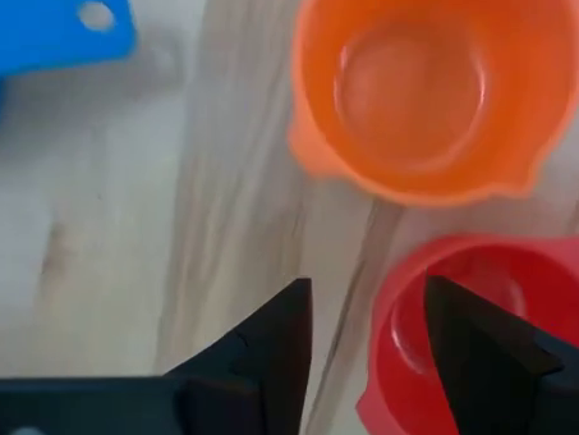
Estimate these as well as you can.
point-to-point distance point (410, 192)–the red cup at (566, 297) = 0.08 m
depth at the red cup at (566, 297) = 0.15 m
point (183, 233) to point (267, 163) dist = 0.05 m
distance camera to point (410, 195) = 0.13 m
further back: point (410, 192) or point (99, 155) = Point (99, 155)
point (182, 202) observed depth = 0.20 m
